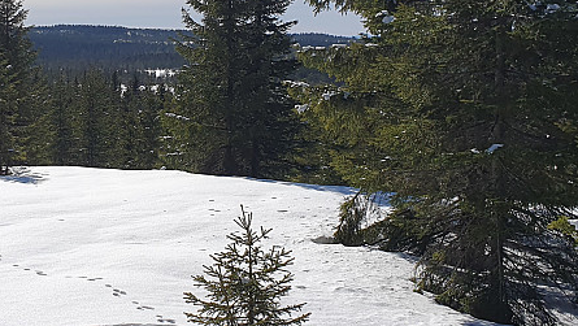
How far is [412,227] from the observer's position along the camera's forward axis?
35.1 ft

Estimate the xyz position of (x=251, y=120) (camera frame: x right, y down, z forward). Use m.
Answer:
(-1.41, -1.54, 23.63)

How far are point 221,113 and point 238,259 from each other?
1693 cm

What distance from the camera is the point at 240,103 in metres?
22.9

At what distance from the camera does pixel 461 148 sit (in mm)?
10118

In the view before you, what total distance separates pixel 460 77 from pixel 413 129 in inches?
38.7

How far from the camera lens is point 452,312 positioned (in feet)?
32.4

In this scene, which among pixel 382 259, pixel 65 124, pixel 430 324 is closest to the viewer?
pixel 430 324

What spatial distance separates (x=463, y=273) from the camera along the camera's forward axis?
33.0ft

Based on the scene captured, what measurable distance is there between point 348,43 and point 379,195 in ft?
17.2

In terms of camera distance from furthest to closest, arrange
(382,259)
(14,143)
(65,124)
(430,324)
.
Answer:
(65,124), (14,143), (382,259), (430,324)

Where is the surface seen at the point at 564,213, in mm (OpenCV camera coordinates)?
(3595, 664, 9784)

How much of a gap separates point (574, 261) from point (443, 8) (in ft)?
14.4

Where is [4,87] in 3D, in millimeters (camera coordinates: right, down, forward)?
(-10671, -2832, 23103)

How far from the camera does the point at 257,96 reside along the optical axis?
75.1 feet

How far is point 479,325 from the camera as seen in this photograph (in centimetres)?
942

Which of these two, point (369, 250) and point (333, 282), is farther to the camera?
point (369, 250)

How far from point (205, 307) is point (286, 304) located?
3.02m

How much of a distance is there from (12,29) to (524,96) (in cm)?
2912

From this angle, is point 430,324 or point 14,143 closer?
point 430,324

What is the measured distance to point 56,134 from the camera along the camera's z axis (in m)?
46.6

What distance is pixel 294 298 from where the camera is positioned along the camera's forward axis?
31.6 ft

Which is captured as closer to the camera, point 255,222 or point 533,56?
point 533,56
